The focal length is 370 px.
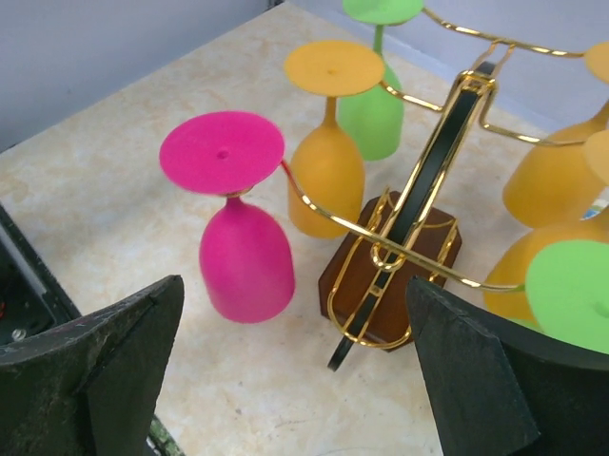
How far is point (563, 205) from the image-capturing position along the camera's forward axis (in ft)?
1.20

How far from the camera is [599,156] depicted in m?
0.23

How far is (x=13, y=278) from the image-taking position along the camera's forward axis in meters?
0.47

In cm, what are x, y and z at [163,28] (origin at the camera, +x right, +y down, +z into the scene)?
(-28.6, -41.0, 74.7)

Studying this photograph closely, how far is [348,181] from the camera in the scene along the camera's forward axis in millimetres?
352

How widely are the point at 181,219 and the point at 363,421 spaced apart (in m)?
0.35

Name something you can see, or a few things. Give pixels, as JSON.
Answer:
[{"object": "gold wire wine glass rack", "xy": [411, 217]}]

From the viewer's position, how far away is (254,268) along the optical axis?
28.5 centimetres

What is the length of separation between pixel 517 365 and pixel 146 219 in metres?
0.53

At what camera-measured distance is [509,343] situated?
0.260 feet

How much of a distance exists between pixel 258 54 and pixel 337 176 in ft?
1.69

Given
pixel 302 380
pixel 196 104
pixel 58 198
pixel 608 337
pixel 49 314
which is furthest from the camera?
pixel 196 104

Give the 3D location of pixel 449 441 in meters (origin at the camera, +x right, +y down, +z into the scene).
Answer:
(0.042, 0.061, 0.107)

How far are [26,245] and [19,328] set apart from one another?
13.5 centimetres

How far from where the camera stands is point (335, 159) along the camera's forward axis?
336mm

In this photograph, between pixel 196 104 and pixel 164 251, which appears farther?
pixel 196 104

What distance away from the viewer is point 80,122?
64.4 centimetres

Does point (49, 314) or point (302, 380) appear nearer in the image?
point (302, 380)
